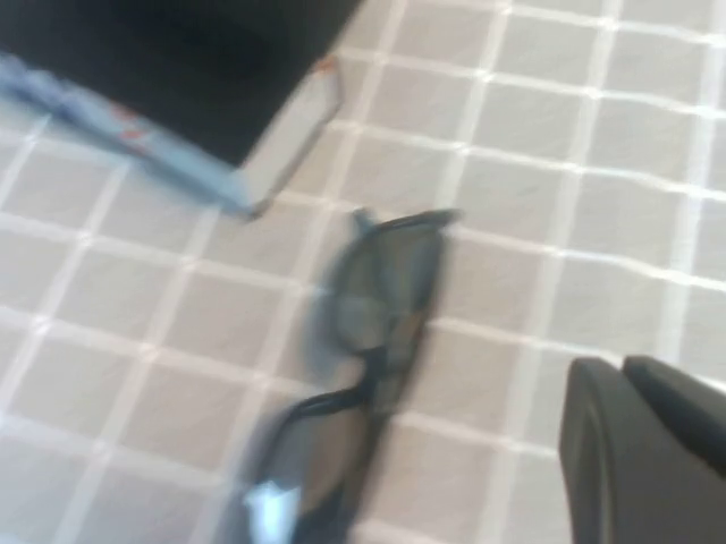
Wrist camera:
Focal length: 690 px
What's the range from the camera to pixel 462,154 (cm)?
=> Roughly 30.2 cm.
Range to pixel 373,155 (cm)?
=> Roughly 30.7 cm.
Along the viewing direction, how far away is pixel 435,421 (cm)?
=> Roughly 25.5 cm.
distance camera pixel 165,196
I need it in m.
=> Roughly 0.310 m.
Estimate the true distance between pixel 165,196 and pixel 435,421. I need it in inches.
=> Roughly 6.2 in.
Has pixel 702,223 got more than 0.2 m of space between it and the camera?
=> Yes.
